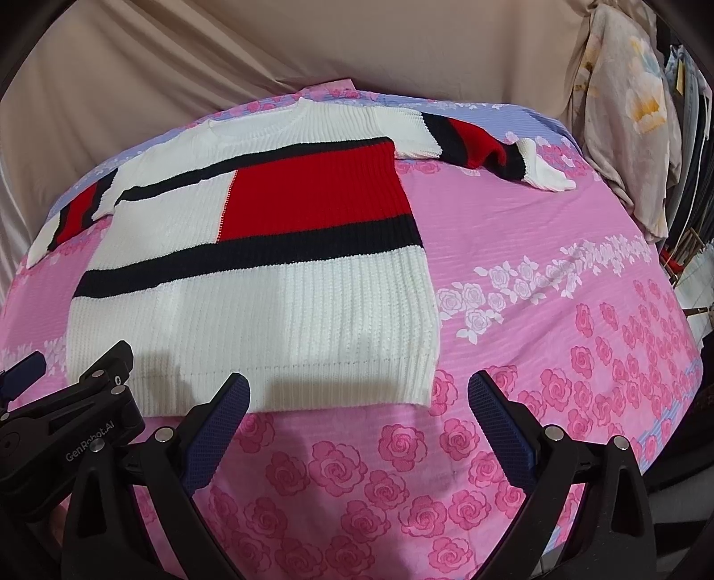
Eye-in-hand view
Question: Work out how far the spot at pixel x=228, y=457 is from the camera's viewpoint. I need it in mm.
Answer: Roughly 161 mm from the viewpoint.

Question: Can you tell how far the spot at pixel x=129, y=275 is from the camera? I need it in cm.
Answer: Estimated at 23.4 cm.

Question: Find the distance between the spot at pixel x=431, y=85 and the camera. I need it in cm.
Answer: It's about 48.3 cm away.

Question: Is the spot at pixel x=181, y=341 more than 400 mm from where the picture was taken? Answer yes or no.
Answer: No.

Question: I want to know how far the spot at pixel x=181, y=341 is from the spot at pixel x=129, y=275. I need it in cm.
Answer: About 13.3 cm apart.

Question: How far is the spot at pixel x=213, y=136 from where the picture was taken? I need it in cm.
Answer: Approximately 38.5 cm.

